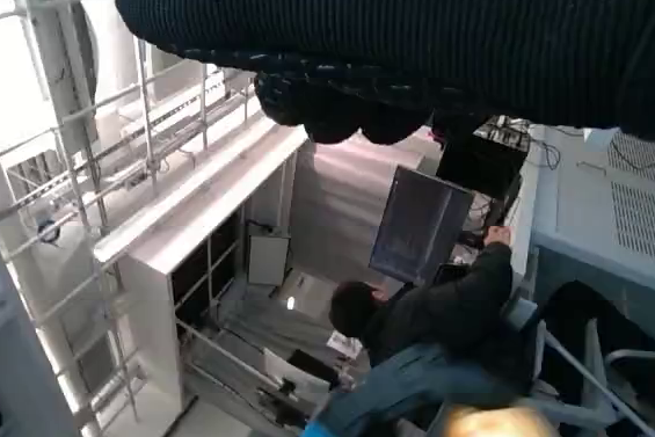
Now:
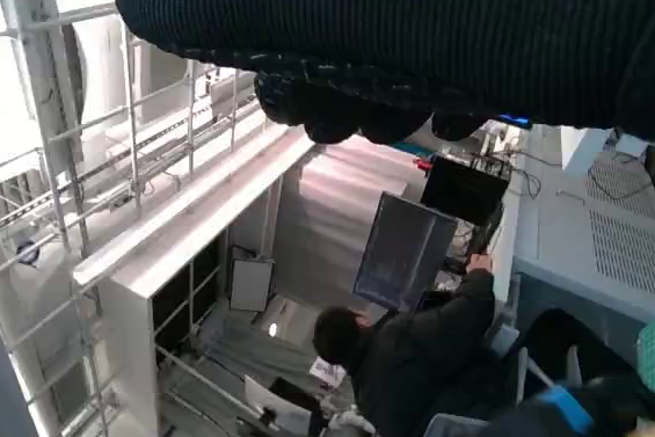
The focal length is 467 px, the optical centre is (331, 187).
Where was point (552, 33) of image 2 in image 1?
on the gripper
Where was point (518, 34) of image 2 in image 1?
on the gripper
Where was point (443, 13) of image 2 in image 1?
on the gripper
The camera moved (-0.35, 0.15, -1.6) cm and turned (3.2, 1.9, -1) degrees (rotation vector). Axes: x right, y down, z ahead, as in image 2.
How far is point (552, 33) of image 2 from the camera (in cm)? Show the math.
Same point in image 1: it moves with the camera, so can't triangulate
Depth by eye ≈ 5.7 cm
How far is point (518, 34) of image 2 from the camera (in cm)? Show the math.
Same point in image 1: it moves with the camera, so can't triangulate
Depth by eye ≈ 5.9 cm
